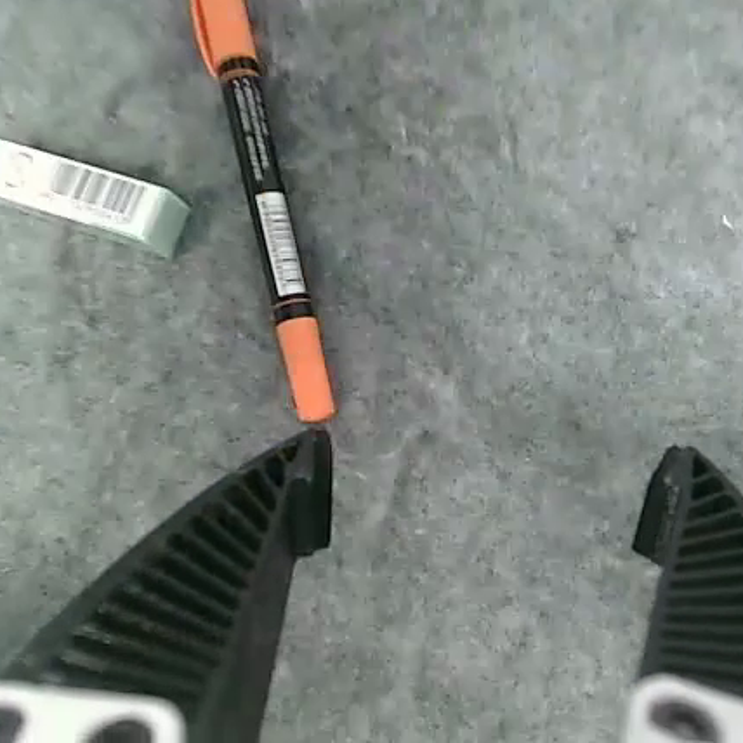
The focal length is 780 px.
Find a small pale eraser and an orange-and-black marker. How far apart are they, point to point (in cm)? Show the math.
Small pale eraser: at (77, 197), depth ~ 20.7 cm
Orange-and-black marker: at (261, 205), depth ~ 20.6 cm
Gap across the image ~ 4.9 cm
Depth gap = 20.7 - 20.6 = 0.1 cm
Total distance = sqrt(gap across the image**2 + depth gap**2) = sqrt(4.9**2 + 0.1**2) = 4.9 cm
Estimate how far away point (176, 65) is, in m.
0.23
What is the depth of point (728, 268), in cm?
19.1
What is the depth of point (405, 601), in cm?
18.8
